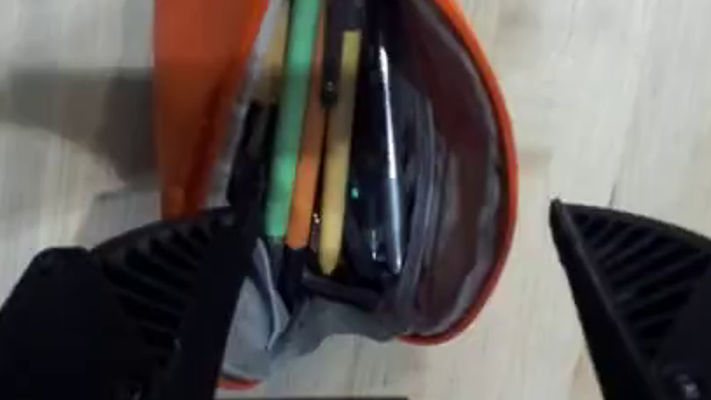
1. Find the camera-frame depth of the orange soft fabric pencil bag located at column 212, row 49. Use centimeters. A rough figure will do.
approximately 22 cm
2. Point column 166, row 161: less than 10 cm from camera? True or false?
false
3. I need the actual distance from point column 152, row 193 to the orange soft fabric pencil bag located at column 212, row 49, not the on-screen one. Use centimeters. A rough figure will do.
approximately 10 cm
